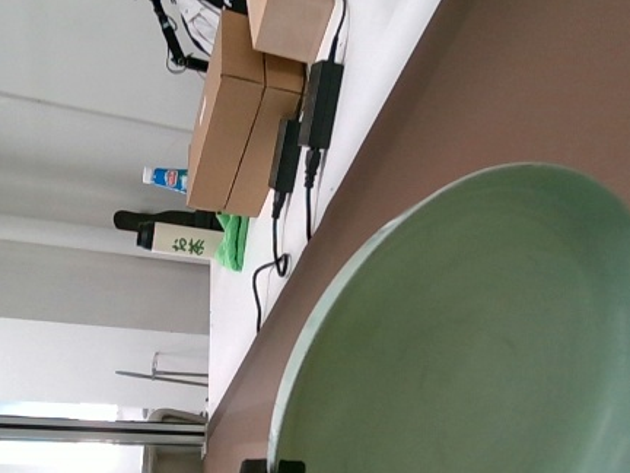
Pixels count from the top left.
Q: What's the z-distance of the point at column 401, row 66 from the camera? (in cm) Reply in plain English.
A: 54.1 cm from the camera.
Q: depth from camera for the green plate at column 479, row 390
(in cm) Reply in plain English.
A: 19.7 cm or so.
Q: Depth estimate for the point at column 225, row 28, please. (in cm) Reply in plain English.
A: Roughly 87.2 cm from the viewpoint.
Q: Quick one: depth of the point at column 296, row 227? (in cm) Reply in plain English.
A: Approximately 79.6 cm.
